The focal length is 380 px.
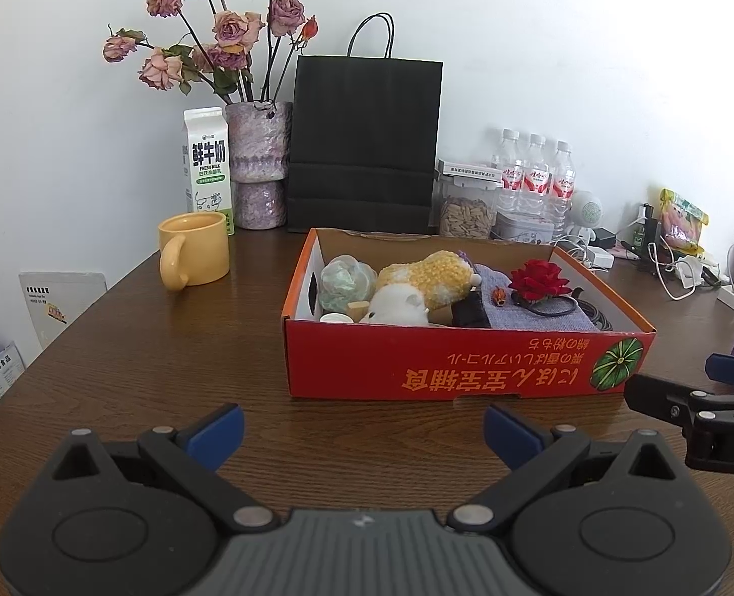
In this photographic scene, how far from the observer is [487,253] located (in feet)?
1.54

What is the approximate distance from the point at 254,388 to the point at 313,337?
8.3 centimetres

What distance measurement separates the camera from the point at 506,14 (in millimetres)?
568

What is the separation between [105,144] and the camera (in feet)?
2.25

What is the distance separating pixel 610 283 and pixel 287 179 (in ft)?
2.03

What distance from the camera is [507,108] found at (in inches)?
26.08

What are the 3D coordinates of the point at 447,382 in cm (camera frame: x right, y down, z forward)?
(6.1, 6.4, 27.7)

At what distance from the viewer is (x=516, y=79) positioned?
0.63 meters

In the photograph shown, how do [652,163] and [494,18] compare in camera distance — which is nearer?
[494,18]

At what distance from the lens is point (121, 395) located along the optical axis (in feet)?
0.86

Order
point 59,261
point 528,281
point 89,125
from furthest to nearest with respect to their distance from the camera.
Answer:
point 59,261, point 89,125, point 528,281

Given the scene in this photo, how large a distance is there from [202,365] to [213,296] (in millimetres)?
139

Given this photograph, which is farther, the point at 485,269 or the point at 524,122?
the point at 524,122

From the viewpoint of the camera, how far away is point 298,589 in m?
0.04

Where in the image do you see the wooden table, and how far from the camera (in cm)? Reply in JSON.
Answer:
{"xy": [115, 361], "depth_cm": 30.1}

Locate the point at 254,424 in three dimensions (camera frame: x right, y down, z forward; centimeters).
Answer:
(-8.3, 9.2, 25.7)

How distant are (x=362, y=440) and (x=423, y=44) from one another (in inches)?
27.91

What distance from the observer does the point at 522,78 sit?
0.63 meters
